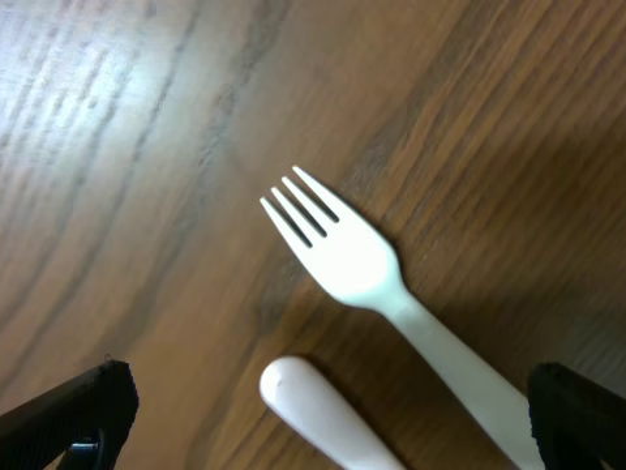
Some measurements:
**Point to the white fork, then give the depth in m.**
(356, 268), 0.14 metres

